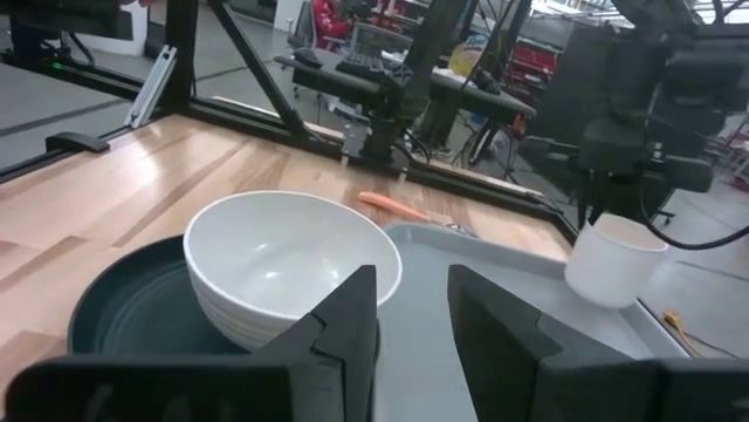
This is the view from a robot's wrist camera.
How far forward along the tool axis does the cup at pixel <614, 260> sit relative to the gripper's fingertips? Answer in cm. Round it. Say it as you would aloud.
Twenty-eight centimetres.
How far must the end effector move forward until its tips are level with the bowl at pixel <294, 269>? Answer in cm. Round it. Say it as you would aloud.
Nineteen centimetres.
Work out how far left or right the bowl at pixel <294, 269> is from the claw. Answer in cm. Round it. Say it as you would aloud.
Left: eight centimetres.
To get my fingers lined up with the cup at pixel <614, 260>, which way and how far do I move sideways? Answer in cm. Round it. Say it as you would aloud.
Right: twenty-six centimetres.
